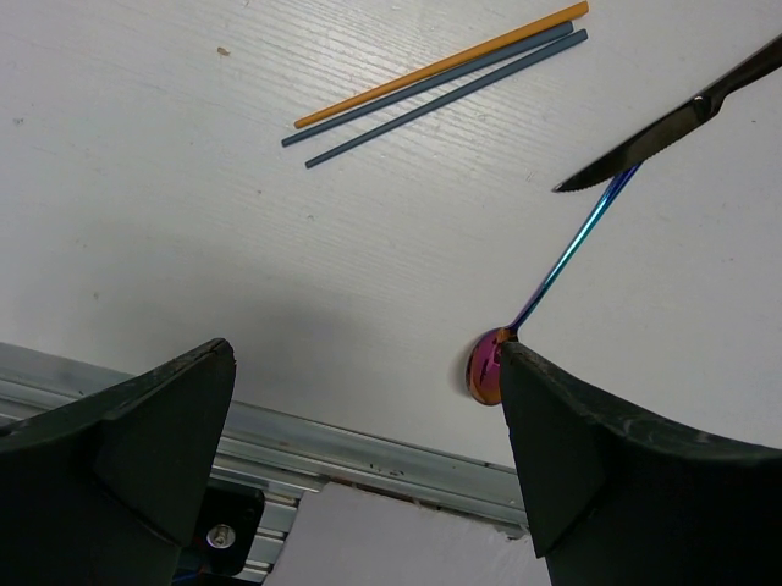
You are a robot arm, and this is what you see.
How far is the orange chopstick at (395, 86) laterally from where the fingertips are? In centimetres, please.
Right by 1.2 centimetres
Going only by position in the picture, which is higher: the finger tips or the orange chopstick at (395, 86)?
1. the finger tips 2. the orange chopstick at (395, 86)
2. the orange chopstick at (395, 86)
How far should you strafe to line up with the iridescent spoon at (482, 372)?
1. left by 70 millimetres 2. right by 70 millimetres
2. right by 70 millimetres
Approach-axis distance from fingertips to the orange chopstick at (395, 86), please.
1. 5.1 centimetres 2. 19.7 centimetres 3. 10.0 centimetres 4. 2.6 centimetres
2. 19.7 centimetres
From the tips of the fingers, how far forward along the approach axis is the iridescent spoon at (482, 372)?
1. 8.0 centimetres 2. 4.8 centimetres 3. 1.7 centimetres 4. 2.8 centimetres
1. 8.0 centimetres
